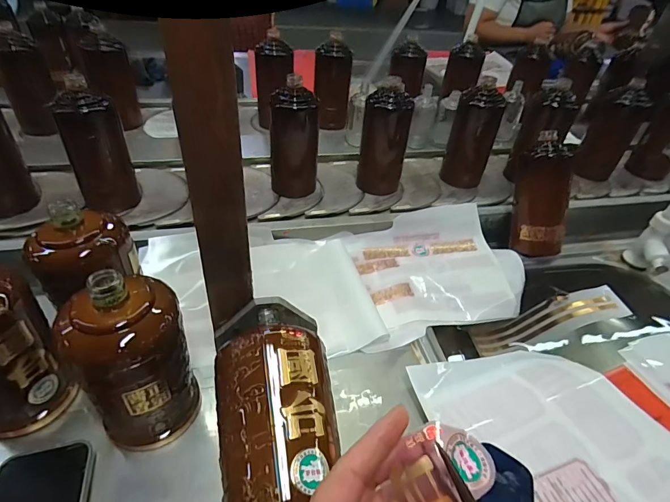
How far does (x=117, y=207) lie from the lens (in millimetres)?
615

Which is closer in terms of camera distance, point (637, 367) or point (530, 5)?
point (637, 367)

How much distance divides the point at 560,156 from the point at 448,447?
21.34 inches

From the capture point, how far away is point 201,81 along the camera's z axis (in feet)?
0.80

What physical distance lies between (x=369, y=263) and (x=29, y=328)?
41.7cm

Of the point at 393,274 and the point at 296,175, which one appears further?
the point at 296,175

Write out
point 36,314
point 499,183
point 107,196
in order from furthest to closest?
point 499,183
point 107,196
point 36,314

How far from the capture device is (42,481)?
34.2 centimetres

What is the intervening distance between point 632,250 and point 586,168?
0.728ft

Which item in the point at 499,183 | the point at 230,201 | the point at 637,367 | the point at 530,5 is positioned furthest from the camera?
the point at 530,5

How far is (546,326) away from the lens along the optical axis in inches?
24.13

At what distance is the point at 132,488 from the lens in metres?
0.35

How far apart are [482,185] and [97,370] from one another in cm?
69.2

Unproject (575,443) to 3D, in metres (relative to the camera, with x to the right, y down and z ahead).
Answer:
(0.242, 0.194, 0.397)

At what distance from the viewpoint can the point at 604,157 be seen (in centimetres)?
79.6

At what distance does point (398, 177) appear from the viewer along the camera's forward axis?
71.4 centimetres

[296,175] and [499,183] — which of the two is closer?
[296,175]

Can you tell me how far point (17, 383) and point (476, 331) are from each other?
578mm

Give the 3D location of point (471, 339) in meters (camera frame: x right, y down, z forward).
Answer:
(0.215, 0.139, 0.625)

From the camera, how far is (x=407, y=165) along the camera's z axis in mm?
795

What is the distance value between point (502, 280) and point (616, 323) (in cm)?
20.7

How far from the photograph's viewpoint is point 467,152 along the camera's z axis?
2.396 feet

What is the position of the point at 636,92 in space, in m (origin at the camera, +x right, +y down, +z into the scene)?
(0.543, -0.287, 0.713)
